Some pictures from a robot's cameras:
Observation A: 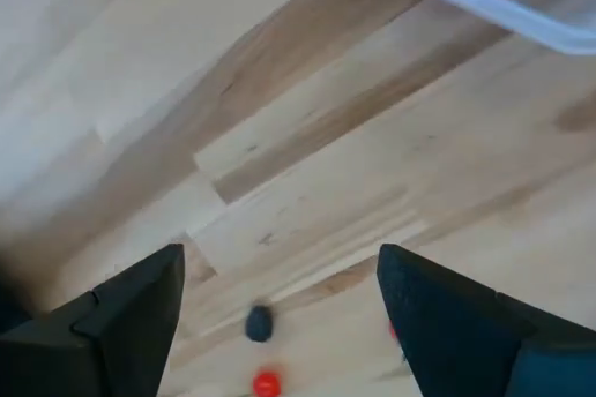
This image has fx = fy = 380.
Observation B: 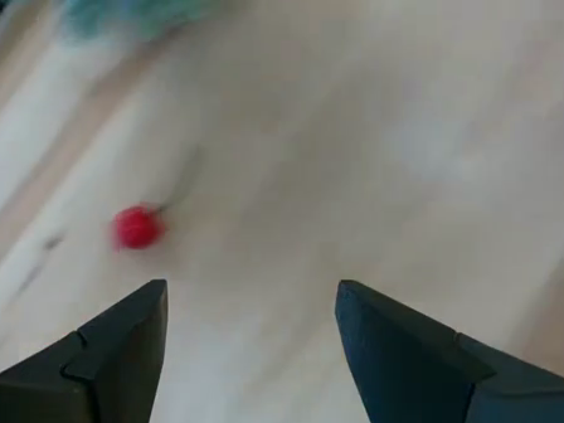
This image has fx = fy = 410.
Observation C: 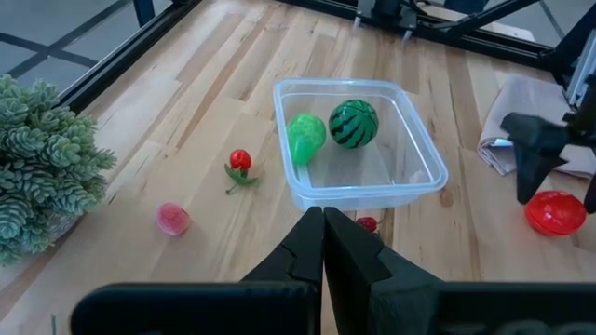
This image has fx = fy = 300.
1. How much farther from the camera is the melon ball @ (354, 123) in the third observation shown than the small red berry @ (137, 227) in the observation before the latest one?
14.6 cm
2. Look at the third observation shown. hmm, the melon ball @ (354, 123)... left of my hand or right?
right
